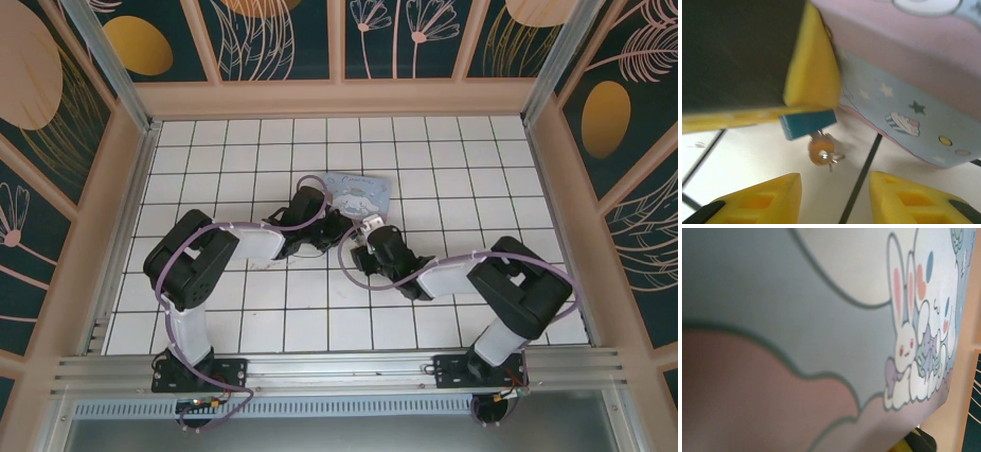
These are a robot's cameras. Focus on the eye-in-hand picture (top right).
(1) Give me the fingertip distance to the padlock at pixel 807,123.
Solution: 0.036m.
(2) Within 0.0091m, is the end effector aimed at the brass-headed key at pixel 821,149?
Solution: No.
